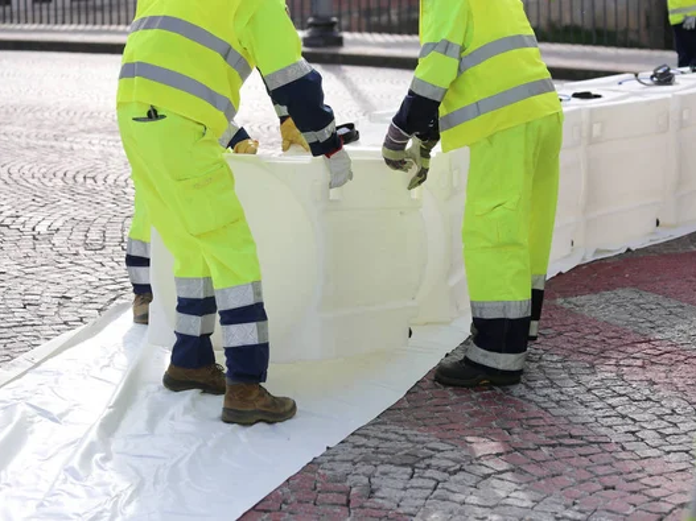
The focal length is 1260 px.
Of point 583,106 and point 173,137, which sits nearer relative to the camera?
point 173,137

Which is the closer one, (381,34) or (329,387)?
(329,387)

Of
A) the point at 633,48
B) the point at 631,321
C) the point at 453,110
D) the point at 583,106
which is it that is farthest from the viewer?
the point at 633,48

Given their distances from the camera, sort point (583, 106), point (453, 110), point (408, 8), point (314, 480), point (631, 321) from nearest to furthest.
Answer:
point (314, 480) < point (453, 110) < point (631, 321) < point (583, 106) < point (408, 8)

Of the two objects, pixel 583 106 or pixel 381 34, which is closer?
pixel 583 106

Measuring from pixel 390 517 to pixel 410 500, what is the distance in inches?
5.2

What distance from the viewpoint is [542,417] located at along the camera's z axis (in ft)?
14.8

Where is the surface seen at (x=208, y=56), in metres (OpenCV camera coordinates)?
(-0.48, -0.70, 4.29)

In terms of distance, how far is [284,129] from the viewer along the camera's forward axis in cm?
516

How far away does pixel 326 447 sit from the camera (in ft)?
13.9

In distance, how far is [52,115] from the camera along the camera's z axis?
1262cm

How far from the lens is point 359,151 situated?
4.91m

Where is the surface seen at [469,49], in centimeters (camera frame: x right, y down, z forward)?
(45, -78, 465)

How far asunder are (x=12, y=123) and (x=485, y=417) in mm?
8580

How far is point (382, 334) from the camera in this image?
4918 mm

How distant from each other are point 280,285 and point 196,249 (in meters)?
0.37

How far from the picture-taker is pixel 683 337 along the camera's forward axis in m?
5.39

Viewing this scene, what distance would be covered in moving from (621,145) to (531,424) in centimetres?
292

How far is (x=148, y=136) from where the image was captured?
428cm

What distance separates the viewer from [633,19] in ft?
58.5

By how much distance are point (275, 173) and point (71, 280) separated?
7.28 feet

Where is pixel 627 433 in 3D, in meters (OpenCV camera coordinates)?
(0.96, 0.59, 4.32)

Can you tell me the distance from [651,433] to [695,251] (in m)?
2.95
